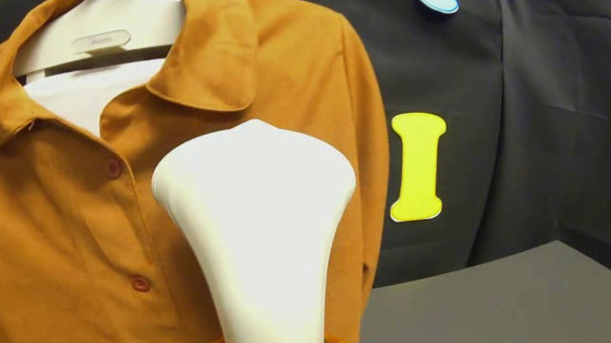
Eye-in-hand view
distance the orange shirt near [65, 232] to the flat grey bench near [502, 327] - 47.0 cm.
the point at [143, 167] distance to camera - 19.0 cm.
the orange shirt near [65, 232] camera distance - 18.1 cm.
